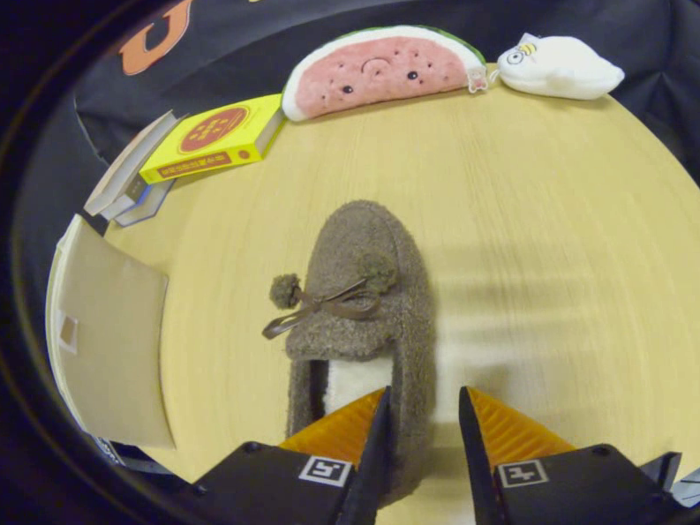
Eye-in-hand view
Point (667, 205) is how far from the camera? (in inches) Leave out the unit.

6.5

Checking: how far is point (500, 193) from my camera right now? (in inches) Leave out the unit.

9.3

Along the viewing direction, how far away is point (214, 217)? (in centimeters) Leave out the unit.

33.8

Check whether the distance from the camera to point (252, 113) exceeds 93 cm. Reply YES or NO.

NO

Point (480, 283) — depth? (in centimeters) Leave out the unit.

19.8

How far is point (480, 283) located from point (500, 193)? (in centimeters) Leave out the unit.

11.2

